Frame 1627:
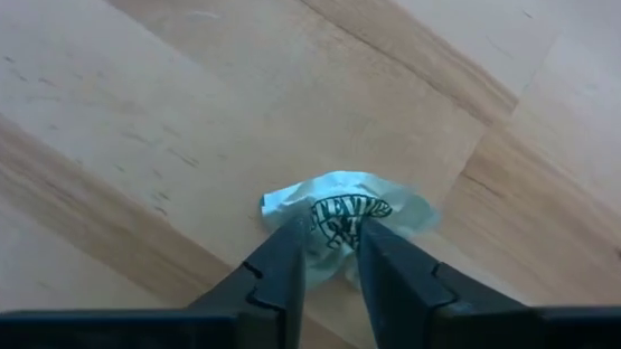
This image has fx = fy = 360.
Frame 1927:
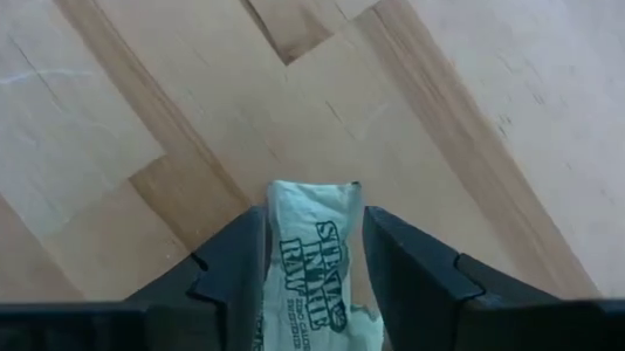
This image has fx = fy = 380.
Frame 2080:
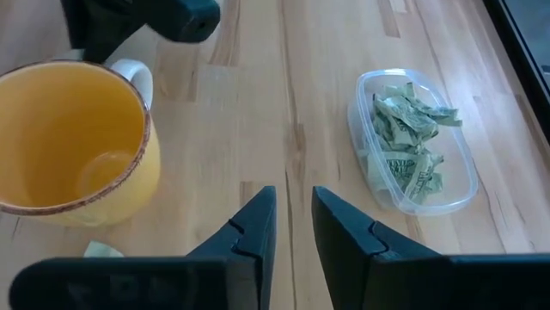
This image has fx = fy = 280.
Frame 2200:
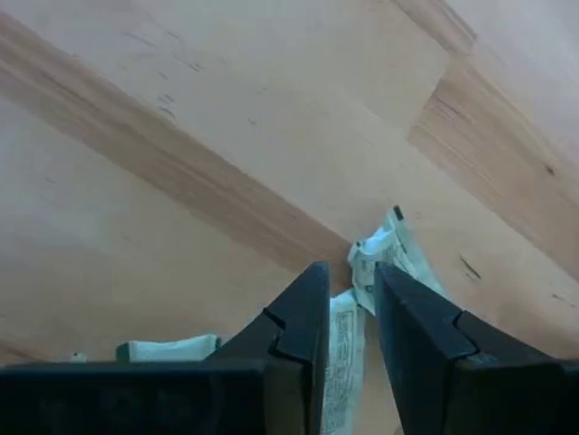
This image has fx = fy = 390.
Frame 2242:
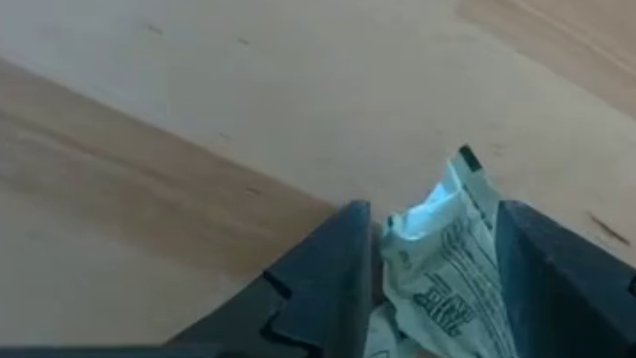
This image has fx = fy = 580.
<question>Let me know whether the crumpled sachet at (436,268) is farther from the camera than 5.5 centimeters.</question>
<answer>yes</answer>
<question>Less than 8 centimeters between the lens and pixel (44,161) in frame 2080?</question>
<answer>no</answer>
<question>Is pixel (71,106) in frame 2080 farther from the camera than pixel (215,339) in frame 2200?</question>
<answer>yes</answer>
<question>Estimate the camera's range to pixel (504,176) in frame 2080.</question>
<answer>about 32.5 centimeters</answer>
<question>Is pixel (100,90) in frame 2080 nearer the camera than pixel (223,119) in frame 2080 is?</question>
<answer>yes</answer>
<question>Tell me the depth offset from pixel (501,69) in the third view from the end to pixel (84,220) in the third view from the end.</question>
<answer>about -25.6 centimeters</answer>
